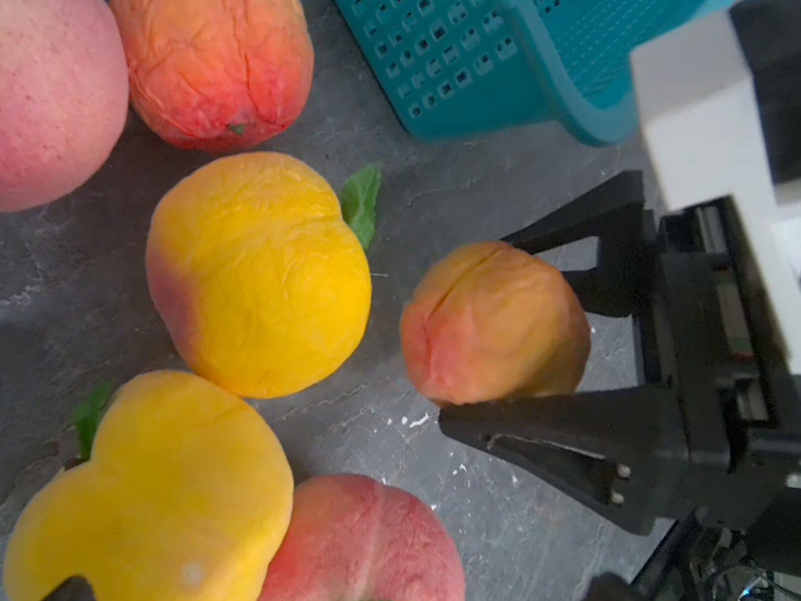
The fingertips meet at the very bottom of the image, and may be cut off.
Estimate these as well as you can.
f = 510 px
How much farther forward along the gripper's axis is the pink peach near (x=366, y=545) than the fingertips? [millimetres] A rough figure will do. Just the number.
Answer: 52
Still short of the basket near (x=482, y=69) after the jaws advance 86 millimeters straight ahead? Reply YES or NO.
Answer: YES
The basket near (x=482, y=69), relative to the gripper: left side or right side?
Answer: right
